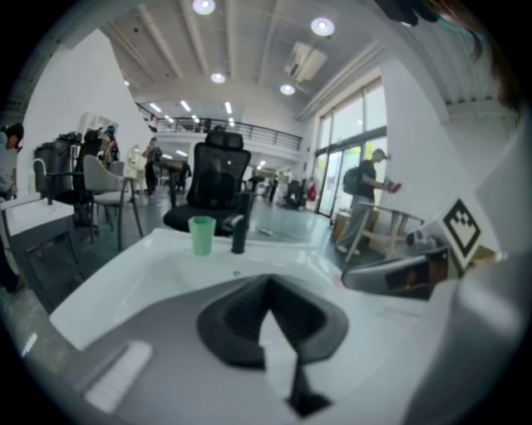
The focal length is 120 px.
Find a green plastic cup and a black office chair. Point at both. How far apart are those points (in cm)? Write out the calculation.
Green plastic cup: pixel (201, 234), depth: about 28.9 cm
Black office chair: pixel (215, 187), depth: about 98.9 cm
Gap in the image plane: about 37.7 cm
Depth gap = 98.9 - 28.9 = 70.0 cm
Straight-line distance = sqrt(gap in the image plane^2 + depth gap^2) = sqrt(37.7^2 + 70.0^2) = 79.5 cm
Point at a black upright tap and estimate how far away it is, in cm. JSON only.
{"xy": [240, 232], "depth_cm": 34.0}
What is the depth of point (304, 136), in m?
5.398
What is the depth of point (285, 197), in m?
4.783
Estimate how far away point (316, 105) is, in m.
3.991
